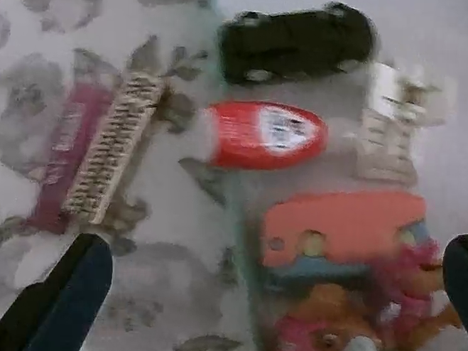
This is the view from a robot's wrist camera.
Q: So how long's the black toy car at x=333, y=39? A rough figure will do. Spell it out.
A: Eight centimetres.
